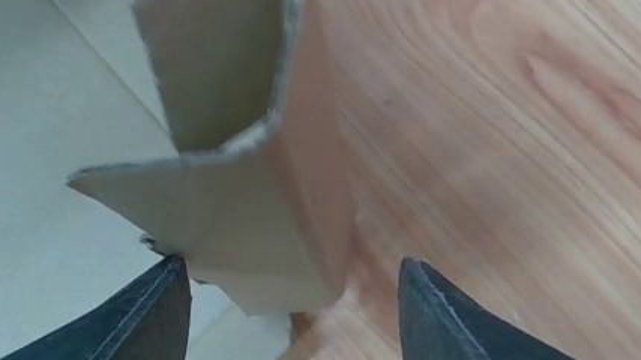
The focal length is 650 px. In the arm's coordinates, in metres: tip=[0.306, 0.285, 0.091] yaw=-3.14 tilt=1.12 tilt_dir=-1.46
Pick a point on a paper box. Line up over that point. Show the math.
Paper box: at (57, 65)
Going straight down, the gripper lands at: (285, 285)
Gap right in the picture ≈ -0.110 m
Gap up in the picture ≈ 0.097 m
Picture right, in the arm's axes = (cos(yaw), sin(yaw)) = (cos(-3.14), sin(-3.14)) = (-1.000, -0.002)
Picture up, in the arm's axes = (-sin(yaw), cos(yaw)) = (0.002, -1.000)
Move = gap right × picture right + gap up × picture up = -0.110 × (-1.000, -0.002) + 0.097 × (0.002, -1.000) = (0.110, -0.097) m
New position = tip + move = (0.306, 0.285) + (0.110, -0.097) = (0.416, 0.188) m
Length of the move = √(0.110² + (-0.097)²) = 0.147 m
Lined up already (within 0.02 m)? 0.147 ≥ 0.02, so no
